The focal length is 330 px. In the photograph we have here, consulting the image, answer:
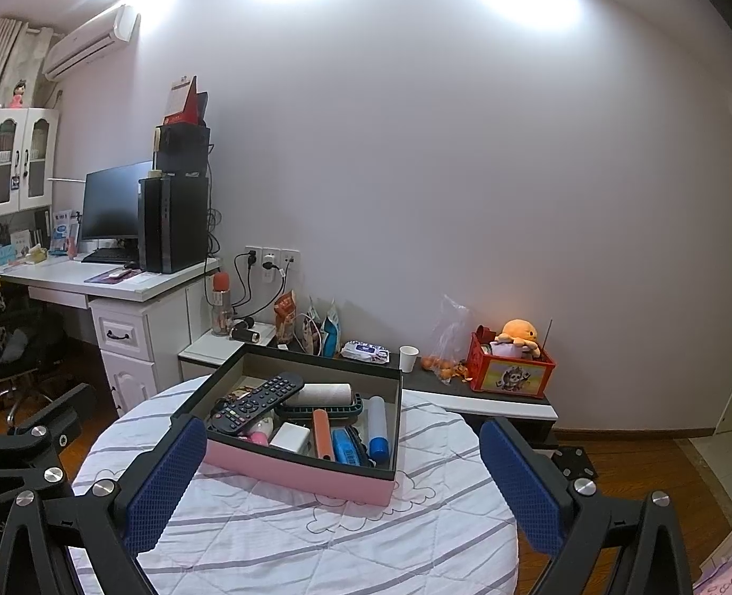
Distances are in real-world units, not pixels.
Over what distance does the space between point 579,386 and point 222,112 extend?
2070 mm

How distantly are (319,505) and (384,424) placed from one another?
0.154m

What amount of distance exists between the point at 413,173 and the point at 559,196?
0.610 m

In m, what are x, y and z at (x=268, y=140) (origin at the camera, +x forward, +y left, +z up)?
(1.195, 0.385, 0.652)

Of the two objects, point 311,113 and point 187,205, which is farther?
point 311,113

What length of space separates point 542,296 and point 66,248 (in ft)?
8.194

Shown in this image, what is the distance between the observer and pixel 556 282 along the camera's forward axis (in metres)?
1.206

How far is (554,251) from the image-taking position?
3.866ft

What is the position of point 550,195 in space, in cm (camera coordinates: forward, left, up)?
(112.6, -74.7, 42.4)

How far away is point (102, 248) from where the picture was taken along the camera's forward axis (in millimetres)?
1309

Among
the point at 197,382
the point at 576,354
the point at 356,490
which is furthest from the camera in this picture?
the point at 576,354

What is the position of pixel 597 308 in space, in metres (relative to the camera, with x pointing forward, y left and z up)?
(1.207, -1.047, -0.025)

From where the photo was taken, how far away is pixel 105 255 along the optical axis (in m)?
1.208

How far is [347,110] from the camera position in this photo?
1136 millimetres

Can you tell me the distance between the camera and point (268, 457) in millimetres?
315

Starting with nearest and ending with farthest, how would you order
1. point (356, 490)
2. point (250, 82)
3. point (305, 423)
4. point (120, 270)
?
1. point (356, 490)
2. point (305, 423)
3. point (120, 270)
4. point (250, 82)

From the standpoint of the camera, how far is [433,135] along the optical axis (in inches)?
44.52

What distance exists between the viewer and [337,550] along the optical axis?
0.251 metres

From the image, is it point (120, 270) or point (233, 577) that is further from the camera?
point (120, 270)

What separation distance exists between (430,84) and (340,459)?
4.243 ft

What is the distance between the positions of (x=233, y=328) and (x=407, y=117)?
107.4cm

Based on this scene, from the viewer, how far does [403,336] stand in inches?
52.89

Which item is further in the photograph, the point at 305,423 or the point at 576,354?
the point at 576,354
